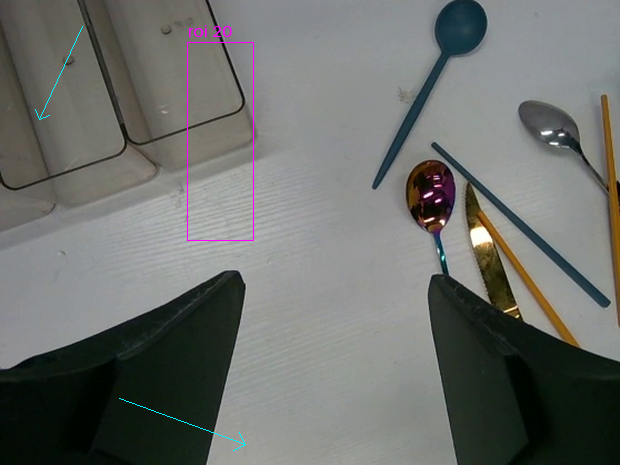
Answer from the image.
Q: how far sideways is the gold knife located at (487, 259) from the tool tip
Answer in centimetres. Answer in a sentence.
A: Seen from the wrist camera, the gold knife located at (487, 259) is offset from the fingertips by 11.0 centimetres to the right.
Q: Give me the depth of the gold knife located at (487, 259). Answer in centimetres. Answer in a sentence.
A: The gold knife located at (487, 259) is at a depth of 33.4 centimetres.
